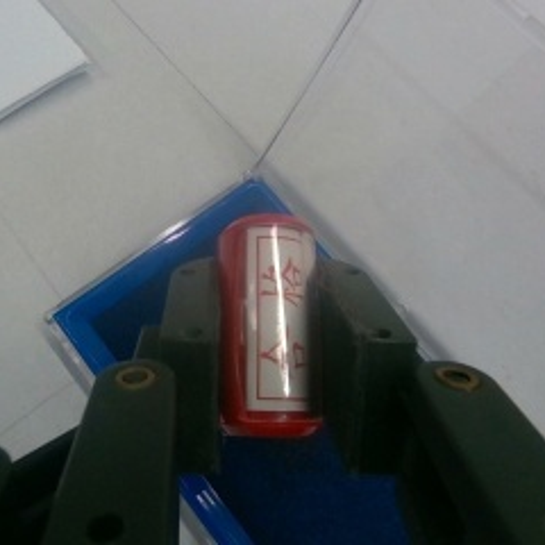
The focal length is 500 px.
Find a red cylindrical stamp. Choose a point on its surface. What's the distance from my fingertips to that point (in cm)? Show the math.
Where the fingertips would meet: pixel (260, 300), depth ~ 11.2 cm
Red cylindrical stamp: pixel (266, 244), depth ~ 10.0 cm
Ahead = object depth - fingertip depth = 10.0 - 11.2 = -1.2 cm
Right of the fingertips ~ 0.0 cm
Down from the fingertips ~ -1.2 cm
Distance = sqrt(ahead**2 + right**2 + down**2) = sqrt((-1.2)**2 + 0.0**2 + (-1.2)**2) = 1.7 cm
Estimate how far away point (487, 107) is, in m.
0.208
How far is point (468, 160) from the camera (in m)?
0.199
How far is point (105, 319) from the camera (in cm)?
15.1
